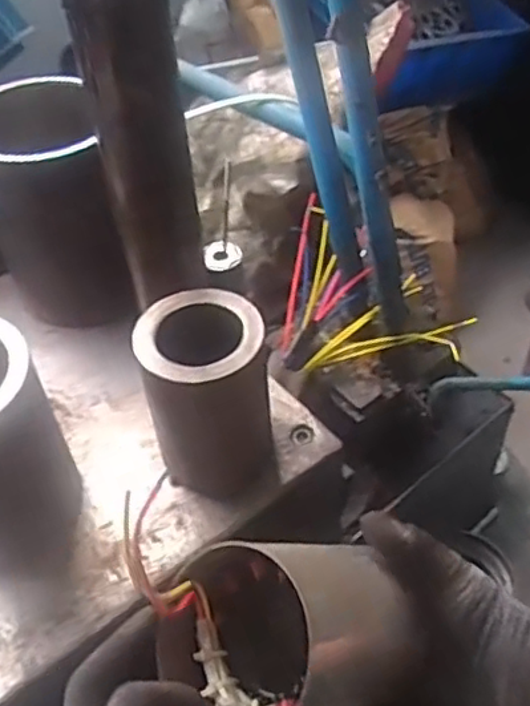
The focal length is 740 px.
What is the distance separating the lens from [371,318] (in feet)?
2.490

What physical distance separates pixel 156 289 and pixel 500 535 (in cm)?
66.4

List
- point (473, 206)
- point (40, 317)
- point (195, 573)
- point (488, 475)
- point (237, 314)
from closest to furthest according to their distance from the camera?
point (195, 573) → point (237, 314) → point (40, 317) → point (488, 475) → point (473, 206)

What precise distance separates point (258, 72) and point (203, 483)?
0.545 metres

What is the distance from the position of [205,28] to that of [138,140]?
577 mm

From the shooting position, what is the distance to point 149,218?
570 millimetres

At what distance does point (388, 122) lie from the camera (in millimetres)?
1167

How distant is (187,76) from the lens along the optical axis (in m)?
0.777

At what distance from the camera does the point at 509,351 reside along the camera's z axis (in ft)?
4.070

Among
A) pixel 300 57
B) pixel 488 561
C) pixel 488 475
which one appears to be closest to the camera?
pixel 300 57

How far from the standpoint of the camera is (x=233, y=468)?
0.569 meters

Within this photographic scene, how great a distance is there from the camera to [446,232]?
1.219 metres

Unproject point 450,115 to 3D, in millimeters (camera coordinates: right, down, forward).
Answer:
(343, -440, 1317)

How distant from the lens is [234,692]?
382 millimetres

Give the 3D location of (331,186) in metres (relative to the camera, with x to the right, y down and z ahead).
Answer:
(0.064, -0.159, 0.696)

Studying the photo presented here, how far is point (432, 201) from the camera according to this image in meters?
1.248

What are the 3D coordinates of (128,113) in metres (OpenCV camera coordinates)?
(-0.091, -0.161, 0.501)

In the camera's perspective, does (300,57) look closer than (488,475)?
Yes

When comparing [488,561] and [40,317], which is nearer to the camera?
[40,317]

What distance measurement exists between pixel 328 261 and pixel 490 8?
0.803 m

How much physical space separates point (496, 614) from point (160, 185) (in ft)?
1.210

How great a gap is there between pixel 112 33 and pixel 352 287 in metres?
0.377

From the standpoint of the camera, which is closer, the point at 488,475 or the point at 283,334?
the point at 283,334
